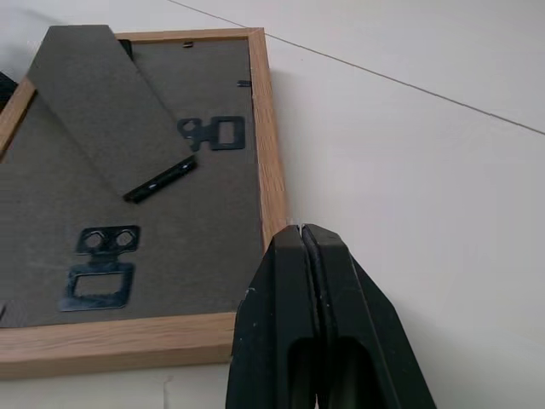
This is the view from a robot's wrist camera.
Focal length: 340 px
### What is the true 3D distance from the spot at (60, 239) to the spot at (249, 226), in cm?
Roughly 6.6 centimetres

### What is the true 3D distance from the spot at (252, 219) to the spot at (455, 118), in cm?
Roughly 14.6 centimetres

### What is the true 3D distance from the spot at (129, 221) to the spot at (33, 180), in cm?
Roughly 4.7 centimetres

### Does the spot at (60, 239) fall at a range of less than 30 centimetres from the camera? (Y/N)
Y

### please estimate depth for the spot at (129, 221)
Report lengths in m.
Roughly 0.123 metres

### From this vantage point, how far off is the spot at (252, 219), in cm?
Roughly 11.9 centimetres

